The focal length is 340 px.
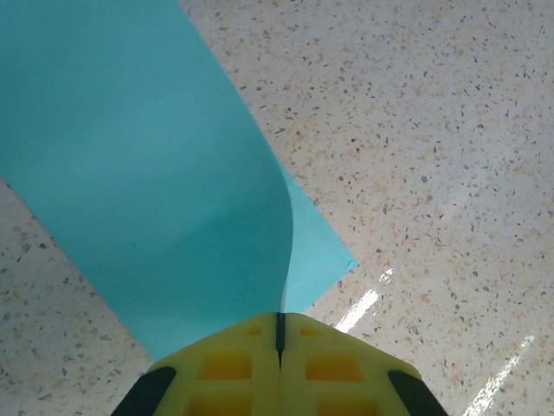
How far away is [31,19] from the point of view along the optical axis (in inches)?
5.57

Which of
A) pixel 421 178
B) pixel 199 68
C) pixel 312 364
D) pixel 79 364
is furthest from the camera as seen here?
pixel 421 178

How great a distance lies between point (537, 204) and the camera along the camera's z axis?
0.636ft

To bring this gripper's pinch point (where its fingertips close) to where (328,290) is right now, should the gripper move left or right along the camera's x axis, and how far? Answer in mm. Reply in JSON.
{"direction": "right", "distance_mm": 23}

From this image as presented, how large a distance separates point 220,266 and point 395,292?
3.44 inches

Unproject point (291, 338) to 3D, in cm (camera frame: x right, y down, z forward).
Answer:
(0.3, 2.9, 7.4)

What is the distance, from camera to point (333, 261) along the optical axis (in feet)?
0.53

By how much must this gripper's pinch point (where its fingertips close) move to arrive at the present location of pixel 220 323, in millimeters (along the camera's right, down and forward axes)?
(-26, 16, 54)

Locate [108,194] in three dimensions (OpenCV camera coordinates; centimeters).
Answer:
(-7.1, -0.5, 14.1)

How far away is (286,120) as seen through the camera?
0.16 meters

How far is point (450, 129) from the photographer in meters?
0.18

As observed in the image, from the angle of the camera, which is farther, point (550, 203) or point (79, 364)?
point (550, 203)

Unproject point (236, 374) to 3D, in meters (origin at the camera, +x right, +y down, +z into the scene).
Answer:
(-0.008, 0.035, 0.070)

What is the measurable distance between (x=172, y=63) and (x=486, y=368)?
218mm

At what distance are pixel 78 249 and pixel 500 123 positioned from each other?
8.99 inches

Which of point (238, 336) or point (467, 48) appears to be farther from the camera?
point (467, 48)

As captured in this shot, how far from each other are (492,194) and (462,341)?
82mm

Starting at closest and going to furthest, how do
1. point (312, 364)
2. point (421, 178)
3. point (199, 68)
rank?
point (312, 364) < point (199, 68) < point (421, 178)

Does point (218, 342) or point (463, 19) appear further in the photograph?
point (463, 19)

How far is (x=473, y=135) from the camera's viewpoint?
188mm

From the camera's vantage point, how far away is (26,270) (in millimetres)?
132

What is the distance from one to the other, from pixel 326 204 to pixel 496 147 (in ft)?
0.36

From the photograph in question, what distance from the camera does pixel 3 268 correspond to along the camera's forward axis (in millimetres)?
130

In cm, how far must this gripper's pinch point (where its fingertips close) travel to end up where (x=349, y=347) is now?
2.8

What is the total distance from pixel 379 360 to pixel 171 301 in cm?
10.2

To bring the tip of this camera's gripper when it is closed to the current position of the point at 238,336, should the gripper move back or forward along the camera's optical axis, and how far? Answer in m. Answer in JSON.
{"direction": "back", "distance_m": 0.018}

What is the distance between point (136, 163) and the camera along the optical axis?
0.14m
